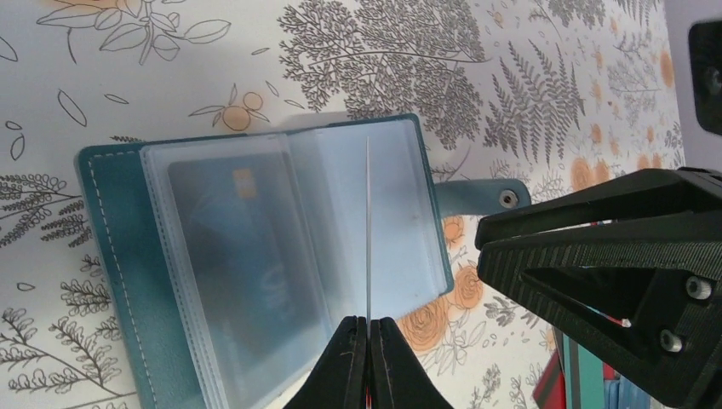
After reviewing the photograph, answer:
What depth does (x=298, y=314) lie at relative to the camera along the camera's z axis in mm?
151

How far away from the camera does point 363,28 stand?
7.73 inches

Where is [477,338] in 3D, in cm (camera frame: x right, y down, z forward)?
(7.3, 8.6, 23.2)

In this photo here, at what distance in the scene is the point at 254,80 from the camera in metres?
0.161

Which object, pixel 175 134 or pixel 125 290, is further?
pixel 175 134

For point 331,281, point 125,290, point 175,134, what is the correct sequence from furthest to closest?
point 331,281 > point 175,134 > point 125,290

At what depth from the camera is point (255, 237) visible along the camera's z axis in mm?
140

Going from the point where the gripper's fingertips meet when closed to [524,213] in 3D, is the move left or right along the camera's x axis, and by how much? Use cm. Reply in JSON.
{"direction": "right", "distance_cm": 6.5}

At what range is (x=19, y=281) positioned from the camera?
0.372 ft

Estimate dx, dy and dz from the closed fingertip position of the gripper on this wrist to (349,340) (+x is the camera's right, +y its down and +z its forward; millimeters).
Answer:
(-5, -5, -17)

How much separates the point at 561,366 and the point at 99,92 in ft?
1.101

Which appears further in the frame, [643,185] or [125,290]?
[643,185]

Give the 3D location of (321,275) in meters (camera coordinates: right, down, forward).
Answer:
(-0.018, 0.031, 0.161)

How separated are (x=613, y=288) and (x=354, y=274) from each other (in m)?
0.111

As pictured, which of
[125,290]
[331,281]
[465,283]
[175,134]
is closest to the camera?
[125,290]

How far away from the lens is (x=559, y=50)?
12.47 inches

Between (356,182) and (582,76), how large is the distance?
28.7 centimetres

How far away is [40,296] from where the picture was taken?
11.6cm

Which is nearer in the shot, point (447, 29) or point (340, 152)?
point (340, 152)

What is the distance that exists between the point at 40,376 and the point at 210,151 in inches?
3.48

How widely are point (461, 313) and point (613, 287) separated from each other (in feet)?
0.295

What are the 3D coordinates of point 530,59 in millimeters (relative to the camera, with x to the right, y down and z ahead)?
(133, -114, 289)

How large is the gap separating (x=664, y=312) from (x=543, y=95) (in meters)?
0.217

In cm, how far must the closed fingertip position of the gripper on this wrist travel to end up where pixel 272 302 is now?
6.0

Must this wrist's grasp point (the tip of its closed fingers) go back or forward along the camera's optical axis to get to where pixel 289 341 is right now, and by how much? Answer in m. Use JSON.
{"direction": "forward", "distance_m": 0.050}

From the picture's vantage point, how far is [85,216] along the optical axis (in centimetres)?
12.4

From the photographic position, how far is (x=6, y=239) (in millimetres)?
112
